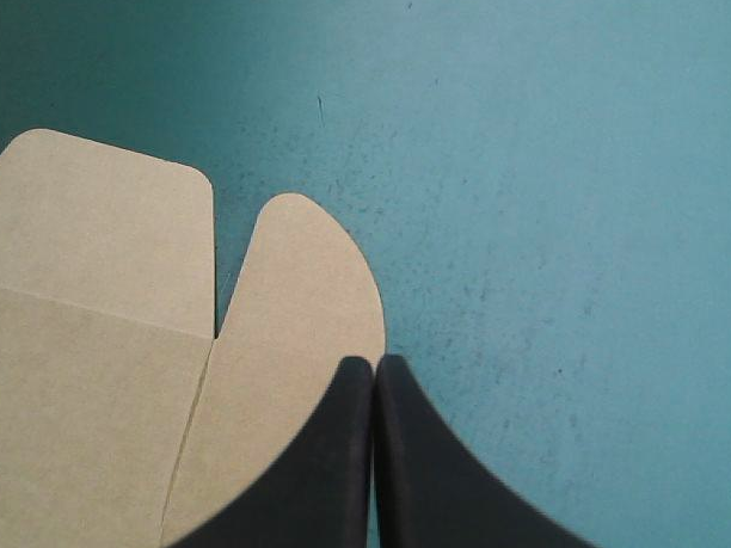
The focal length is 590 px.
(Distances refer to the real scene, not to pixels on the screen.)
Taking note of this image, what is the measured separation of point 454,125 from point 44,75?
0.266 meters

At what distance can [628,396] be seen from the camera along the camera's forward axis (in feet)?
1.134

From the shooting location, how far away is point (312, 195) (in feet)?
1.198

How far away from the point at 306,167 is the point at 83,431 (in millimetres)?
201

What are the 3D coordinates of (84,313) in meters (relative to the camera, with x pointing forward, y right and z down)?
(0.355, -0.168, 0.023)

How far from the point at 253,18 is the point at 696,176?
29.9 cm

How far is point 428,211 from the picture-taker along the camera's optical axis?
363mm

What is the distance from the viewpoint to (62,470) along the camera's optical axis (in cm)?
34.0

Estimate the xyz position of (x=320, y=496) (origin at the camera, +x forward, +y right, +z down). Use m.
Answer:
(0.073, -0.005, 0.027)

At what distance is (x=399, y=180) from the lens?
36.6cm

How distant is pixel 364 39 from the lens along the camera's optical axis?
38.1 centimetres

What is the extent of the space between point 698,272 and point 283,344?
25.0 cm

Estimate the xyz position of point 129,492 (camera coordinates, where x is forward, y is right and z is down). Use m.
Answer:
(0.337, -0.131, 0.121)

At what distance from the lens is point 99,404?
34.7 cm

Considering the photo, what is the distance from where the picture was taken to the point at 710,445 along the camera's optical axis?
34.1 cm

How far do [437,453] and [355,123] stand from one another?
0.312 meters

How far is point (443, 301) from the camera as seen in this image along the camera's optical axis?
1.163ft

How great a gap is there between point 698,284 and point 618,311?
1.99 inches
